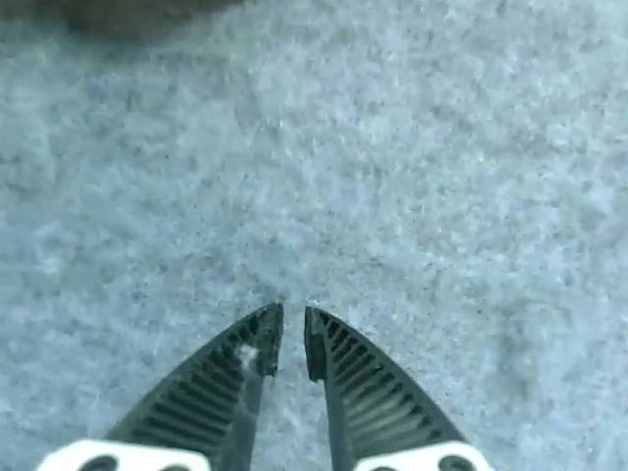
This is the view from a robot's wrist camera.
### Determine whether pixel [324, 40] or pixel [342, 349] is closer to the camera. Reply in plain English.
Depth-wise, of pixel [324, 40] and pixel [342, 349], the nearer is pixel [342, 349].

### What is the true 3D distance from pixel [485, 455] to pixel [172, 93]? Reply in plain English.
Pixel [172, 93] lies at a distance from pixel [485, 455] of about 14.5 centimetres.

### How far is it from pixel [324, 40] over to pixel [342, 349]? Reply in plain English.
The 3D distance between pixel [324, 40] and pixel [342, 349] comes to 9.9 centimetres.

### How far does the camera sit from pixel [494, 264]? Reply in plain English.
The distance from the camera to pixel [494, 264] is 13.9 centimetres.

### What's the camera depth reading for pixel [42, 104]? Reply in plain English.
Pixel [42, 104] lies at roughly 13.5 centimetres from the camera.

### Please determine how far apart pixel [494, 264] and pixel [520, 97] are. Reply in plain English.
Taking depth into account, pixel [494, 264] and pixel [520, 97] are 5.6 centimetres apart.

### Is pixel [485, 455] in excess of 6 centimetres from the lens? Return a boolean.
true

